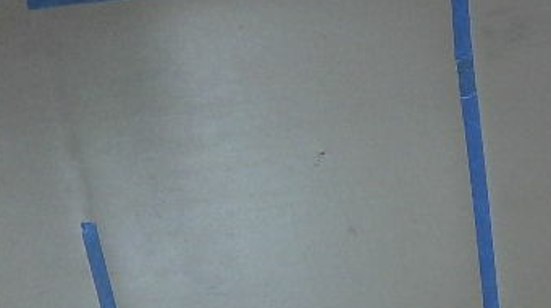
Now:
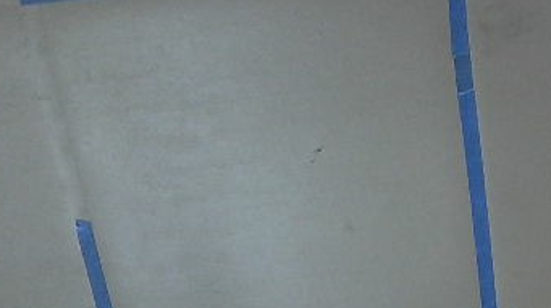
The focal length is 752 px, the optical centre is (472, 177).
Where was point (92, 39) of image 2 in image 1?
[99, 43]
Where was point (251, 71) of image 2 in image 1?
[255, 75]
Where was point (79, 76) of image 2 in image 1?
[86, 80]
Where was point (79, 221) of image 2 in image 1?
[85, 224]
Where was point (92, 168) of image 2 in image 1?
[98, 171]
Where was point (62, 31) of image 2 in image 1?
[68, 35]
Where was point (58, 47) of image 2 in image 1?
[65, 51]
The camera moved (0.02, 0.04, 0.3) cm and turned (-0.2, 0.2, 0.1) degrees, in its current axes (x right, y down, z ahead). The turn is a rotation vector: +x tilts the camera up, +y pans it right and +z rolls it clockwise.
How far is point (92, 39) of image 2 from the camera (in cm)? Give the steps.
Same point in image 1: (99, 43)
Lens distortion: small
With the camera's turn undone = (99, 43) rotated by (0.2, -0.2, -0.1) degrees = (95, 41)
Parallax in x = 95 - 92 = 3 px, too small to triangulate
Estimated depth: about 43.4 cm
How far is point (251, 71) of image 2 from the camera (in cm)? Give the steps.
Same point in image 1: (255, 75)
Lens distortion: small
With the camera's turn undone = (255, 75) rotated by (0.2, -0.2, -0.1) degrees = (252, 73)
Parallax in y = 73 - 71 = 2 px, too small to triangulate
Estimated depth: about 44.1 cm
